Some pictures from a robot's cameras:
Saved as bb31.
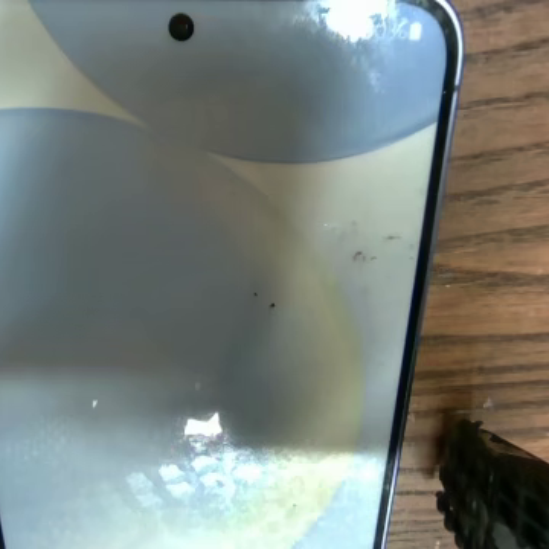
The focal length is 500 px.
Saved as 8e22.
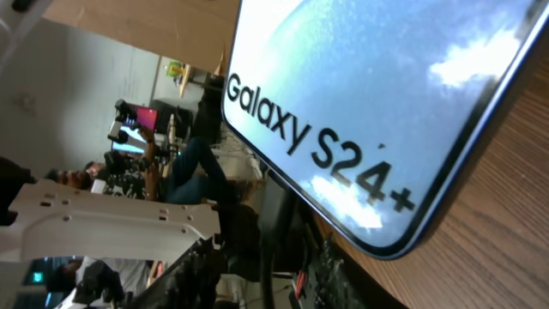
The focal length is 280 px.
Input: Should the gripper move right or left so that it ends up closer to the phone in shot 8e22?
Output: right
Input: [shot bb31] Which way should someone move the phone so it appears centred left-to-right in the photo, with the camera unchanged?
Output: right
